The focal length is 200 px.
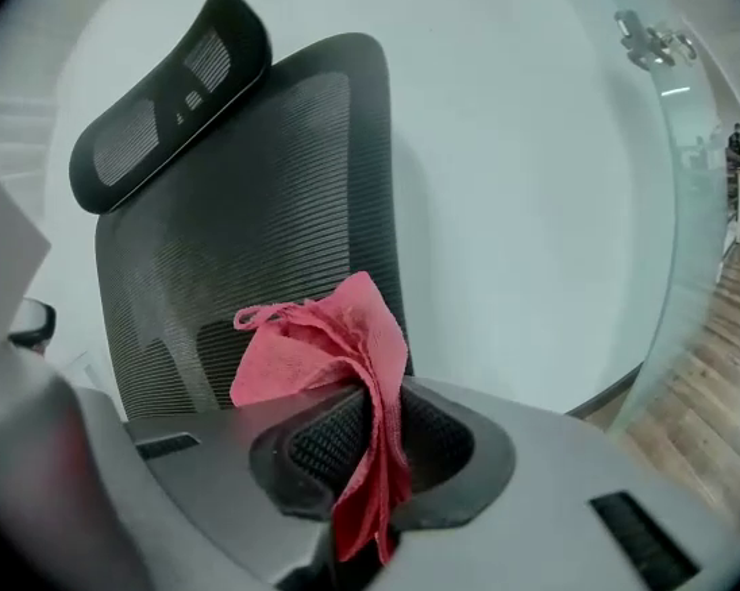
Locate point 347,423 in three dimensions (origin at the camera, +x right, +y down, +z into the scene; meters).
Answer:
(-0.010, 0.056, 0.083)

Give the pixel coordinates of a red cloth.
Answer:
(330, 355)

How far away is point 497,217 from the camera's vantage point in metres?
0.129

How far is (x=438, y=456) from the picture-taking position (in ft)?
0.234

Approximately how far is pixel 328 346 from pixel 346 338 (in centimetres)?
1.1

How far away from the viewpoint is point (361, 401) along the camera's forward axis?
9.2 centimetres

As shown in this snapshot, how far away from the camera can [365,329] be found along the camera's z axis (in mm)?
104

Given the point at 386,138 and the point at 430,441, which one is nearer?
the point at 430,441

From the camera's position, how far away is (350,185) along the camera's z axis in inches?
5.30

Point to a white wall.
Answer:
(525, 180)

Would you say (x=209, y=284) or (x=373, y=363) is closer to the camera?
(x=373, y=363)

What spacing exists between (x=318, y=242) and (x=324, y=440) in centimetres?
12.1

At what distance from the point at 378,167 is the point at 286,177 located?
77 mm

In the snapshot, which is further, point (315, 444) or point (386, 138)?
point (386, 138)

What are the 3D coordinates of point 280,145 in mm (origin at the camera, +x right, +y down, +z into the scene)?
(-81, -127, 144)

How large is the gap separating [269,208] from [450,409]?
7.12 inches

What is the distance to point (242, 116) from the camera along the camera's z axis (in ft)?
0.474

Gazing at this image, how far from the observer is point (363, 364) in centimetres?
10.1

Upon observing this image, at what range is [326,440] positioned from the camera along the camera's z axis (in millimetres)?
70
